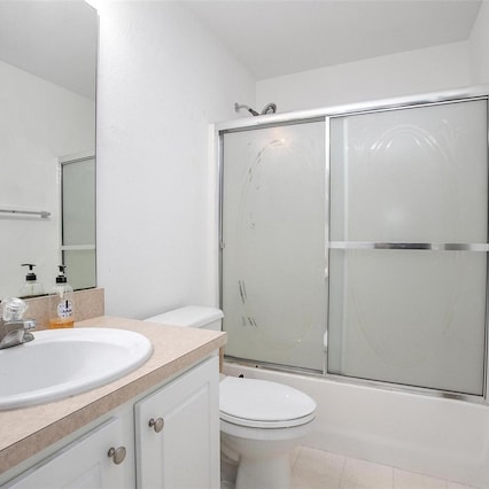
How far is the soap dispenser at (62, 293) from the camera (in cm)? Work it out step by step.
Edge pixels: (62, 265), (61, 328)
Real size ≈ 21.3 cm
Apparent size = √((62 - 61)² + (328 - 265)²) = 63 px
Focal length ≈ 330 px
Depth = focal length · real size / apparent size = 330 · 21.3 / 63 = 111.6 cm
